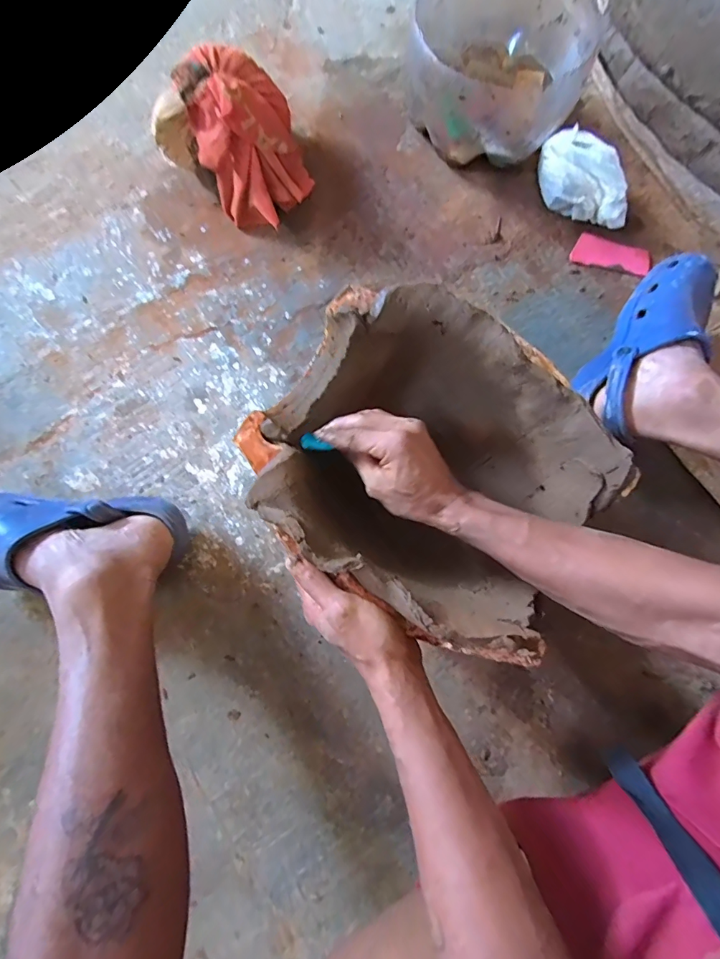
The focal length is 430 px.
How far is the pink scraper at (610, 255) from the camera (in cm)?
62.0
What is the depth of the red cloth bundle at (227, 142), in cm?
57.8
